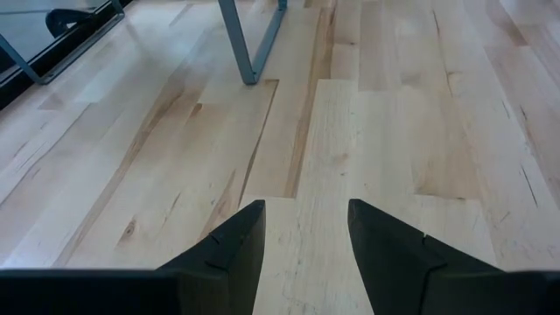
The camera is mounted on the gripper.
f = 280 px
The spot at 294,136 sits 10.5 in from the camera.
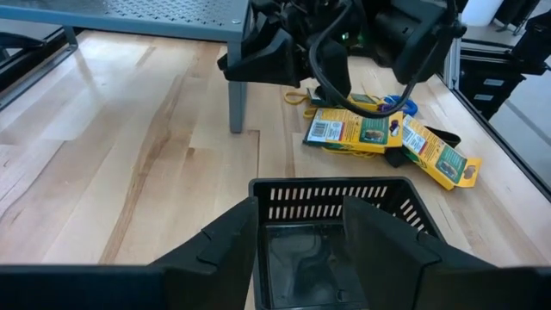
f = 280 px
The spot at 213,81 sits 18.0 in from the camera.
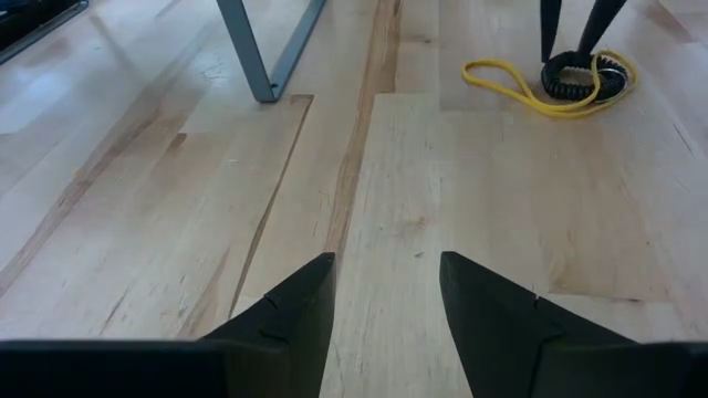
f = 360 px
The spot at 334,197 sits 7.6 in from the camera.
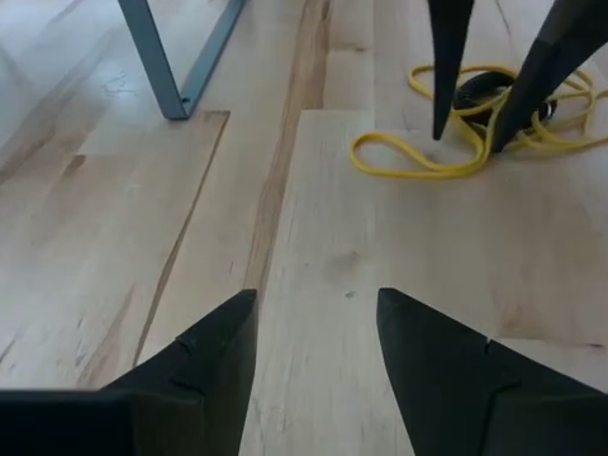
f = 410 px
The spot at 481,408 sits 2.5 in from the camera.
